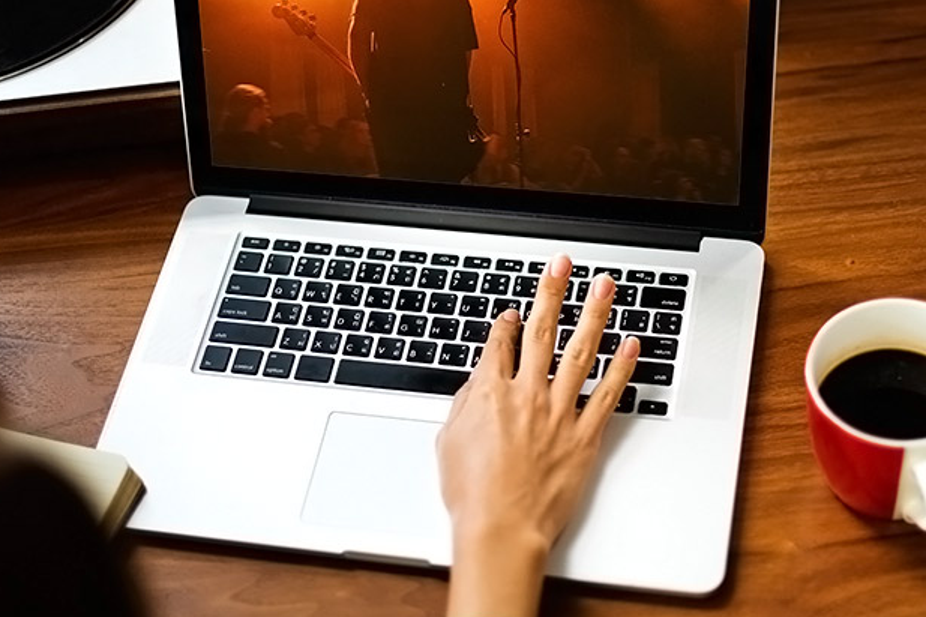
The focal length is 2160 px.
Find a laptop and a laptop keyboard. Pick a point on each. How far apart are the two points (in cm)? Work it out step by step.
Laptop: pixel (453, 180), depth ≈ 127.6 cm
Laptop keyboard: pixel (423, 317), depth ≈ 123.4 cm
Offset across the image ≈ 8.0 cm
Depth offset = 127.6 - 123.4 = 4.2 cm
Distance = sqrt(offset across the image^2 + depth offset^2) = sqrt(8.0^2 + 4.2^2) = 9.0 cm
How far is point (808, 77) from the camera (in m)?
1.36
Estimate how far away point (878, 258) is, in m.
1.26
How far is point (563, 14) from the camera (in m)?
1.23
